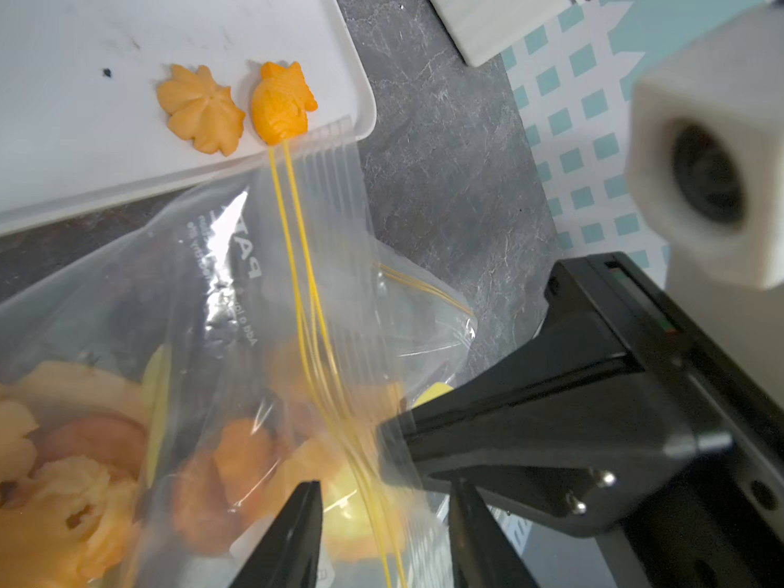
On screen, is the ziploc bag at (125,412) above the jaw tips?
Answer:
yes
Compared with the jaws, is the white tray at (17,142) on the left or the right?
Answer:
left
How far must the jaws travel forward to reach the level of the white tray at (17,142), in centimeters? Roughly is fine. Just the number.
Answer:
9
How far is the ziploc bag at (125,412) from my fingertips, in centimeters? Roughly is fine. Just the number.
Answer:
11
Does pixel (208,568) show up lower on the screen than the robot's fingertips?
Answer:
yes
